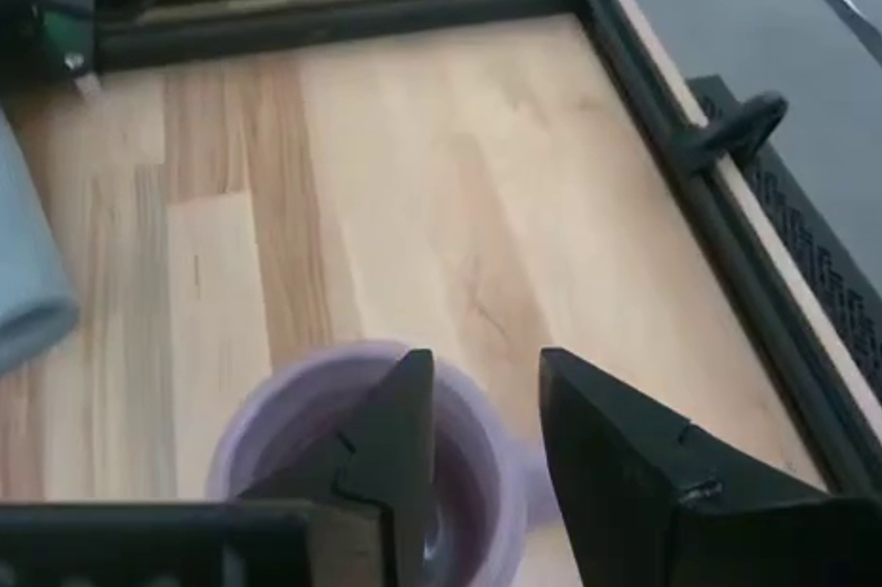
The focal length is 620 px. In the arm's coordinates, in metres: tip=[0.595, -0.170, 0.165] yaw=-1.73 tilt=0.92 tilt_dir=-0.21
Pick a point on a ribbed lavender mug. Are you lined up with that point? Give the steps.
Ribbed lavender mug: pixel (494, 500)
Spot straight below the gripper: (424, 530)
Offset right in the picture ≈ 0.014 m
Offset up in the picture ≈ -0.007 m (as if seen from straight overhead; perspective puts the point's pixel above the landing spot)
Picture right, in the arm's axes = (cos(yaw), sin(yaw)) = (cos(-1.73), sin(-1.73)) = (-0.159, -0.987)
Picture up, in the arm's axes = (-sin(yaw), cos(yaw)) = (0.987, -0.159)
Move = offset right · picture right + offset up · picture up = 0.014 · (-0.159, -0.987) + (-0.007) · (0.987, -0.159) = (-0.009, -0.013) m
Target = tip + move = (0.595, -0.170) + (-0.009, -0.013) = (0.586, -0.183) m
Distance to move = √((-0.009)² + (-0.013)²) = 0.016 m
Lined up (within 0.02 m)? 0.016 < 0.02, so yes
